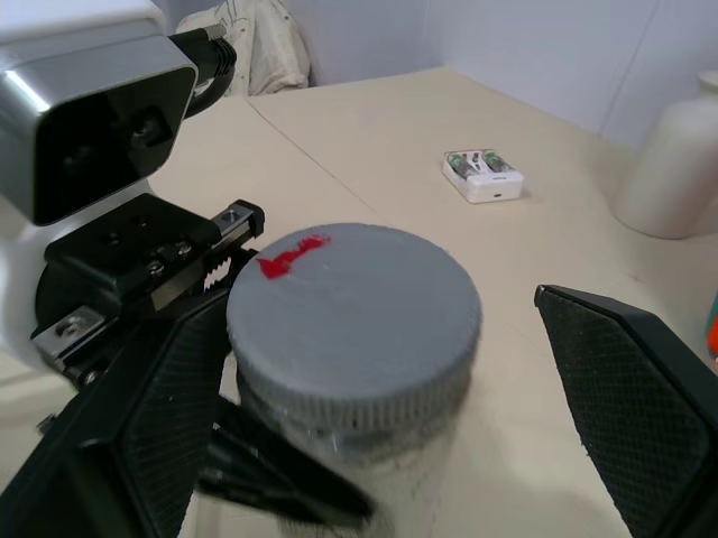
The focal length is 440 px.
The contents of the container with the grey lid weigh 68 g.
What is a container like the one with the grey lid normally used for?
It is used to store things and keep them closed in.
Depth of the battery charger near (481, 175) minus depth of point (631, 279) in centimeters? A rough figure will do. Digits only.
7
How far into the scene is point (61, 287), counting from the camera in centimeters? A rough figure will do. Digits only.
12
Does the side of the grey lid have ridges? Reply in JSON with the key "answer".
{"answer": "yes"}
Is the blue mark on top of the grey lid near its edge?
The mark is red, not blue.
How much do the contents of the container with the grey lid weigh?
68 g
